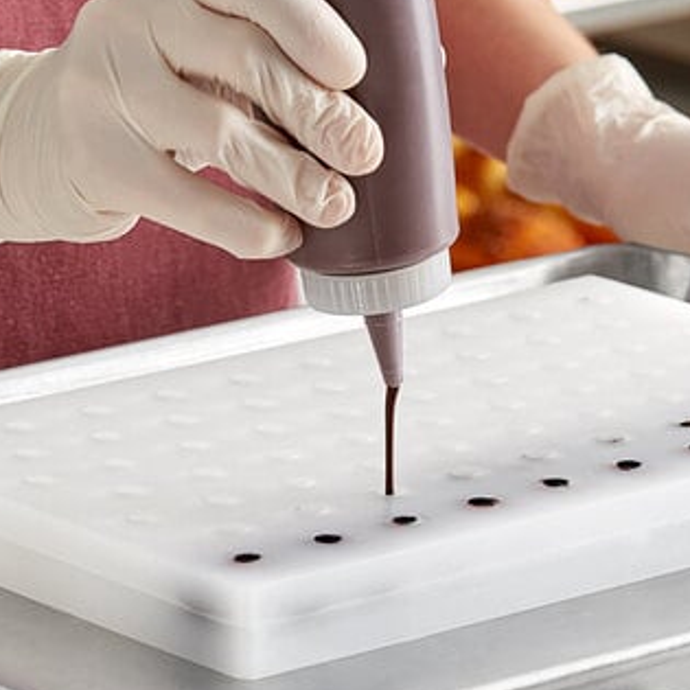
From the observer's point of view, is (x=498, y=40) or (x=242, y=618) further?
(x=498, y=40)

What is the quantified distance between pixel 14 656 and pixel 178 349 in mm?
718

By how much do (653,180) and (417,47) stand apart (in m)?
0.98

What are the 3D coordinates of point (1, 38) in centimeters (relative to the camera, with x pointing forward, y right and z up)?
(318, -24, 21)

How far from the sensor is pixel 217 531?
223cm

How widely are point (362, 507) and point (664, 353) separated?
1.36 feet

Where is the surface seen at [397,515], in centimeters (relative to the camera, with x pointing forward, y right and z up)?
(224, 3, -8)

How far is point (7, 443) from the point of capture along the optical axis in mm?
2474

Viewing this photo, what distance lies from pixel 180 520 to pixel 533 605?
183 mm

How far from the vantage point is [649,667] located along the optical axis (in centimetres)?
202

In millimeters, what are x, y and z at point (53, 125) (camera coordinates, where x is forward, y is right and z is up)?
(2405, -151, 114)

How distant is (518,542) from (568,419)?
283 mm

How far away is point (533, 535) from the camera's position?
220 centimetres

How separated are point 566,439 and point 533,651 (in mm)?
327

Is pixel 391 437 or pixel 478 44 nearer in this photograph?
pixel 391 437

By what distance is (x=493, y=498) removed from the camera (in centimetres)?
227

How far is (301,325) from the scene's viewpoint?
2938 millimetres

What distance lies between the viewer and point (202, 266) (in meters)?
3.31

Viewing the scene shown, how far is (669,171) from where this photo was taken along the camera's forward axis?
10.3ft

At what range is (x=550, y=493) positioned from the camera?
7.44 feet

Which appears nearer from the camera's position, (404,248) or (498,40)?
(404,248)
